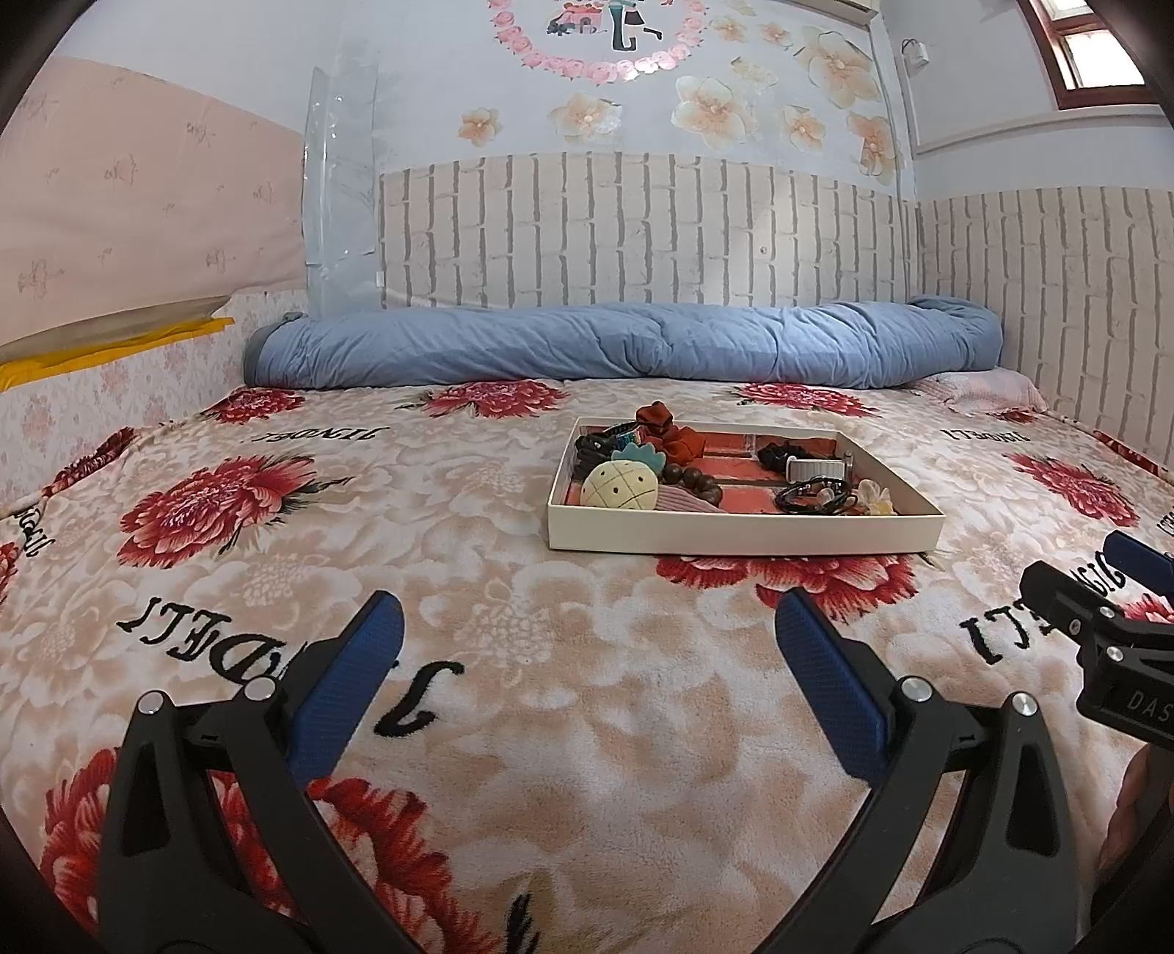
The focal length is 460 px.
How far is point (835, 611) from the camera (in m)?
0.246
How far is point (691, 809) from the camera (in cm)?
13.8
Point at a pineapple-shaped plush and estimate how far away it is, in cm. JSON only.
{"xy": [617, 485], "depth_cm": 33.1}
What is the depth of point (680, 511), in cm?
33.5
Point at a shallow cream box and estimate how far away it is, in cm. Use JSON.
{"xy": [572, 528], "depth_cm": 31.5}
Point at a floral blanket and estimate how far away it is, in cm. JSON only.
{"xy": [593, 756], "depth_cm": 16.6}
